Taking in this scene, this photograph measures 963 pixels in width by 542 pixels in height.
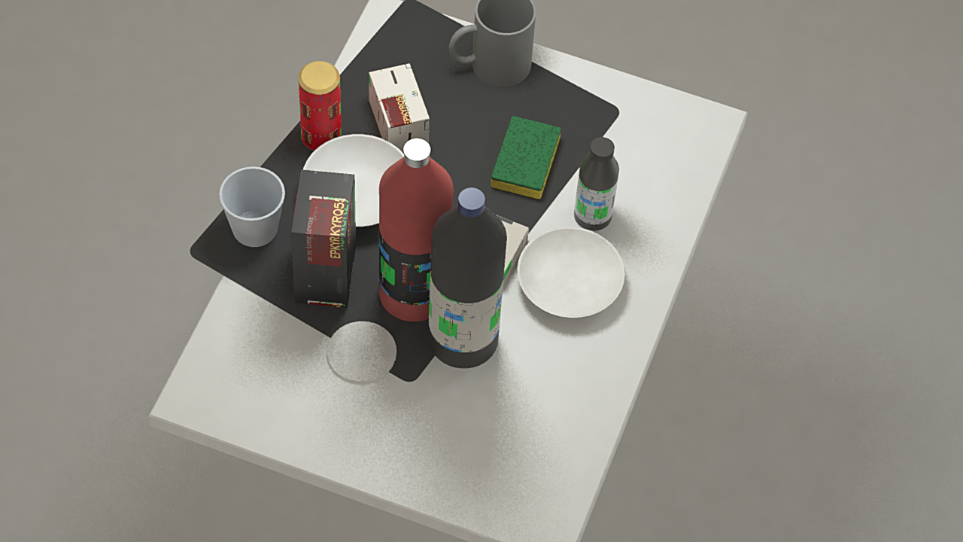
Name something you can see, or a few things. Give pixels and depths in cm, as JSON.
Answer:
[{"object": "sponge", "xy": [526, 157], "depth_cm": 293.6}, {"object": "can", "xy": [319, 104], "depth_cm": 286.7}]

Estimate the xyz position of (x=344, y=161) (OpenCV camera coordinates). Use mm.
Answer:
(-180, -144, 2939)

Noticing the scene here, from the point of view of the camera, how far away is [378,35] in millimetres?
3067

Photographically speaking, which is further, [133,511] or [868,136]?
[868,136]

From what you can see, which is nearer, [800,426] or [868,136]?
[800,426]

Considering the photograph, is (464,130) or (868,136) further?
(868,136)

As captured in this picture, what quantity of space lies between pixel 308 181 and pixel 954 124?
1579mm

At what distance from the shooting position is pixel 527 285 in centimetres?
284.3

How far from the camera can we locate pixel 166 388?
276.0 cm

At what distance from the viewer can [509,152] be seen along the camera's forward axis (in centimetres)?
294.0

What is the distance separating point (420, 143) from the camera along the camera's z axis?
2591 millimetres

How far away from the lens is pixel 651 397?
360.1 centimetres

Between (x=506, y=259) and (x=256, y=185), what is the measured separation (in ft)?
1.09

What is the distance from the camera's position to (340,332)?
280.7 cm

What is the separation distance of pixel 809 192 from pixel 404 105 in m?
1.12

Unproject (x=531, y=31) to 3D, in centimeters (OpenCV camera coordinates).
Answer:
(6.6, -31.6, 295.9)

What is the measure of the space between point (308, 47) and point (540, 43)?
410 millimetres

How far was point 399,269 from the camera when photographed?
2.73m
